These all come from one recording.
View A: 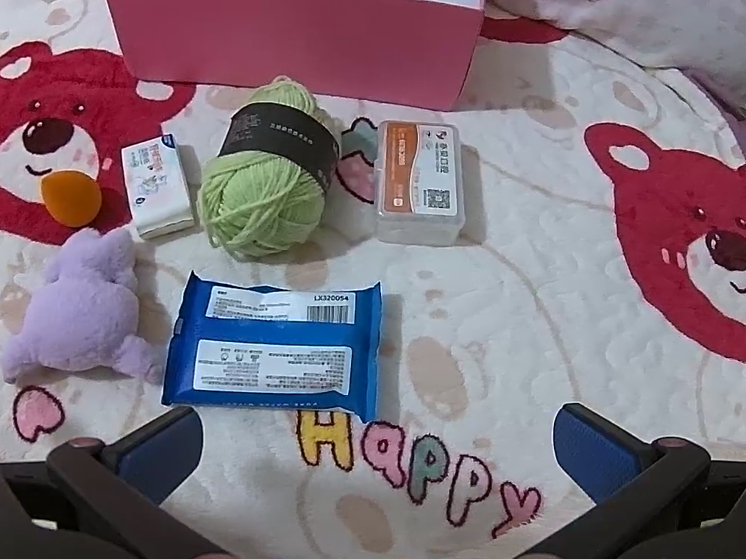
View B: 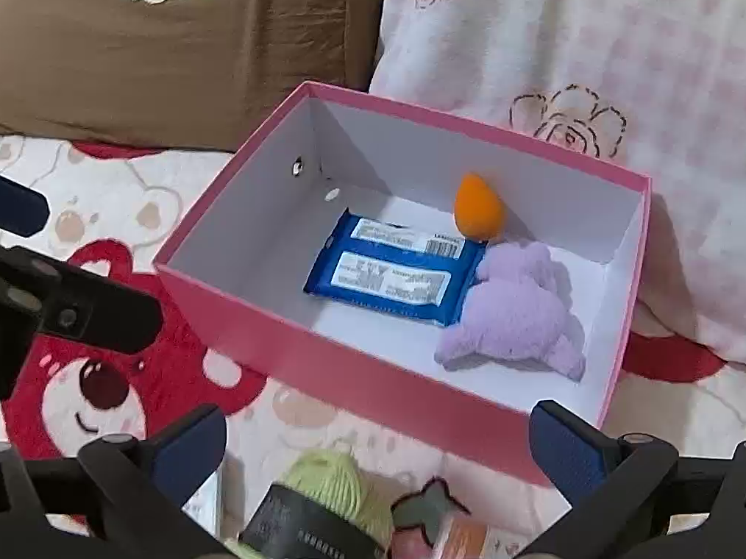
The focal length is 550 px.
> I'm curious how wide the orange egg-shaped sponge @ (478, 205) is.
0.041 m.
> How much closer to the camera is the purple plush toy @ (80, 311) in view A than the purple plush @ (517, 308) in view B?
0.094 m.
